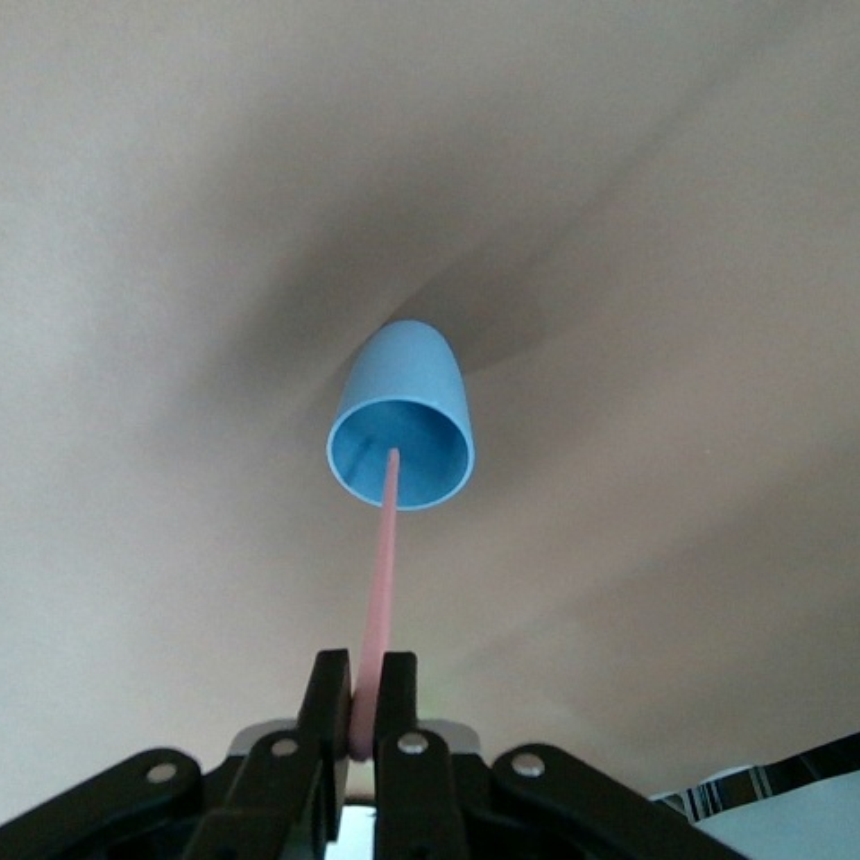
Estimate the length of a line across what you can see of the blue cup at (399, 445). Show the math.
Actual span ≈ 10.8 cm
Endpoints: (380, 330), (410, 510)
Apparent span = √((410 - 380)² + (510 - 330)²) = 182 px
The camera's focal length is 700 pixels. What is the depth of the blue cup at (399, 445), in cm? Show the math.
Depth = focal length · actual span / apparent span = 700 · 10.8 / 182 = 41.5 cm
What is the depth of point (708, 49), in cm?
33.5
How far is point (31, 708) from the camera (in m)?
0.711
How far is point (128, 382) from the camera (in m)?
0.460
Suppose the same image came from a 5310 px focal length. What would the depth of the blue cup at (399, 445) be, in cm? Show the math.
Depth = focal length · actual span / apparent span = 5310 · 10.8 / 182 = 315.1 cm
